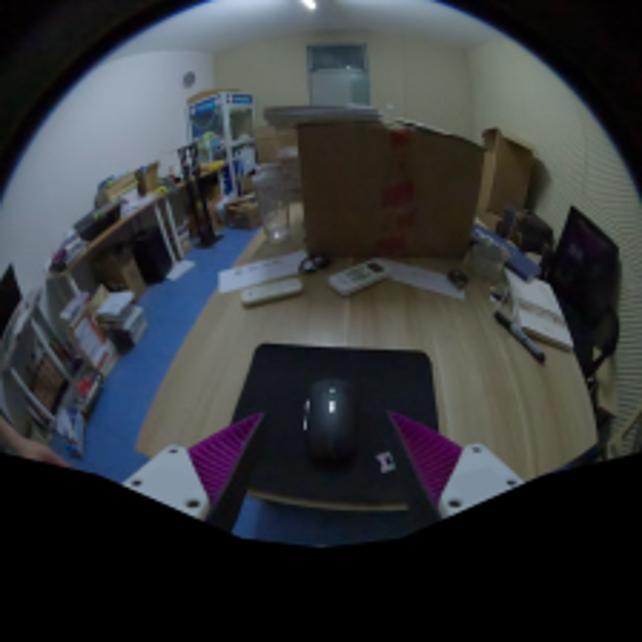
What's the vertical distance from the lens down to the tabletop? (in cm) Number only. 29.0
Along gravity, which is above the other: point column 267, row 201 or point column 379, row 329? point column 267, row 201
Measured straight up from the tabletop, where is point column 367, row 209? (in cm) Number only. 12.1
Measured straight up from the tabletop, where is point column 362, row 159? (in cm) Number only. 23.0
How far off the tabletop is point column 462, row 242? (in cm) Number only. 5.3
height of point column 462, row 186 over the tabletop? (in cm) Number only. 19.5
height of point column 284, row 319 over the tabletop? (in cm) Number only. 0.0
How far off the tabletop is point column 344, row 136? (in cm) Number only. 27.8
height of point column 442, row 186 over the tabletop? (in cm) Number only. 18.6
